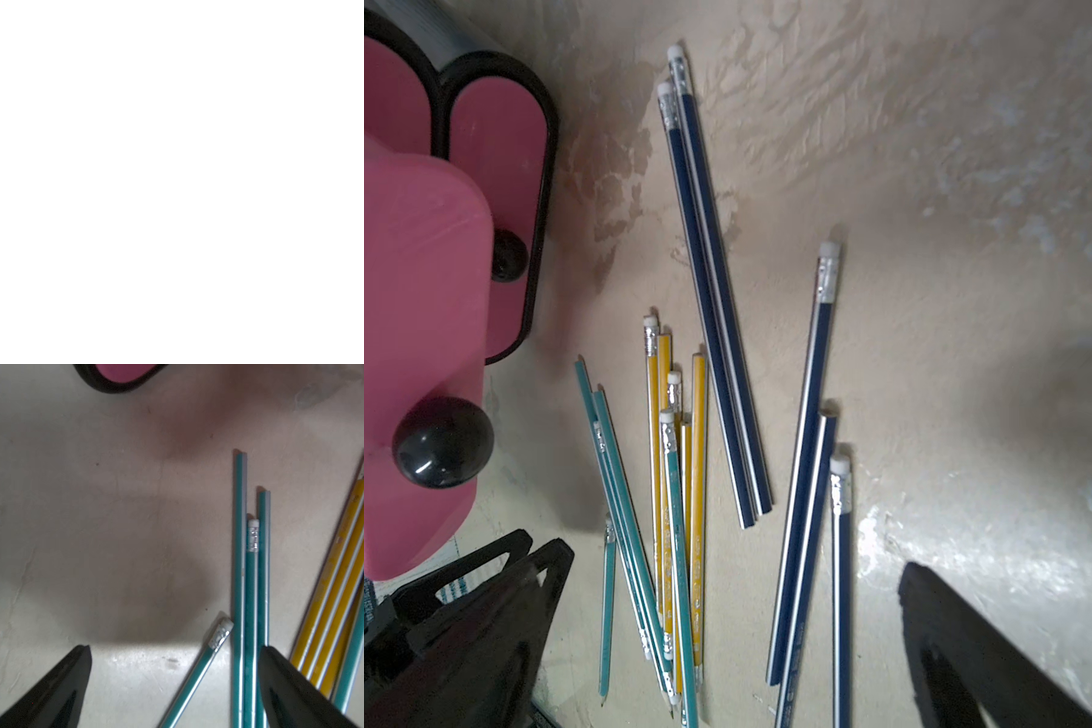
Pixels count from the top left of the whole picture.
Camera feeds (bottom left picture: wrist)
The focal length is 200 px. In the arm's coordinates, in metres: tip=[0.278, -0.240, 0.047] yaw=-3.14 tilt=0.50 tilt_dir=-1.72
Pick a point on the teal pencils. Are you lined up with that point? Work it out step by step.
Teal pencils: pixel (250, 600)
Going straight down, the gripper lands at: (174, 629)
Error right in the picture ≈ 0.048 m
Error up in the picture ≈ 0.016 m
Picture right, in the arm's axes = (cos(yaw), sin(yaw)) = (cos(-3.14), sin(-3.14)) = (-1.000, -0.002)
Picture up, in the arm's axes = (-sin(yaw), cos(yaw)) = (0.002, -1.000)
Move = error right · picture right + error up · picture up = 0.048 · (-1.000, -0.002) + 0.016 · (0.002, -1.000) = (-0.048, -0.016) m
Goal = tip + move = (0.278, -0.240) + (-0.048, -0.016) = (0.230, -0.256) m
Distance to move = √((-0.048)² + (-0.016)²) = 0.051 m
Lined up (within 0.02 m)? 0.051 ≥ 0.02, so no
